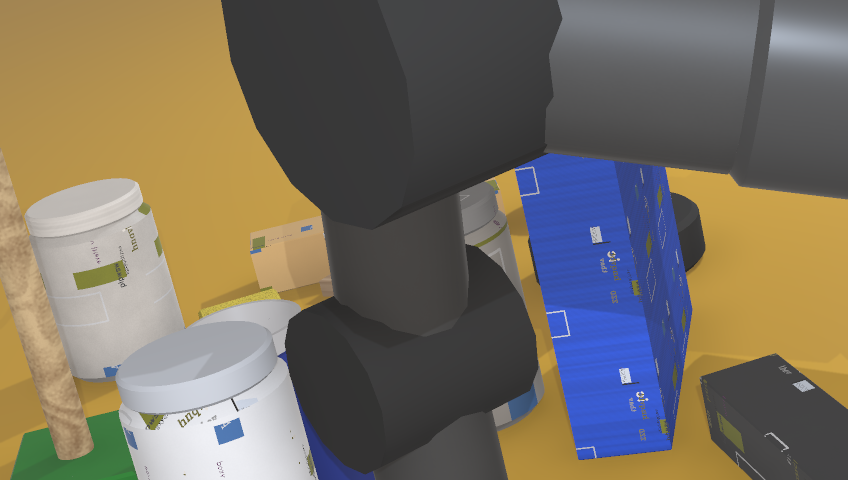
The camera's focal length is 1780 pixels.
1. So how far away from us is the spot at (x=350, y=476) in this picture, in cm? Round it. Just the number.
94
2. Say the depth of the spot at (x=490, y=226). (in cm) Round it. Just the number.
100
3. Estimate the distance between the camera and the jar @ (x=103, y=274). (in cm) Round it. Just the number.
122
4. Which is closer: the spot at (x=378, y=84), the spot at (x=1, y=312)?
spot at (x=378, y=84)
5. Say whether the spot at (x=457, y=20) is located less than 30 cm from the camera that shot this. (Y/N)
N.
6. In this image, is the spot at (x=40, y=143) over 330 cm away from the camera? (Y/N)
N.
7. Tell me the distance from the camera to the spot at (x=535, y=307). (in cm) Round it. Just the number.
120
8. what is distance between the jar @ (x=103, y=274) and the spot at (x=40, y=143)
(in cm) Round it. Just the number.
85
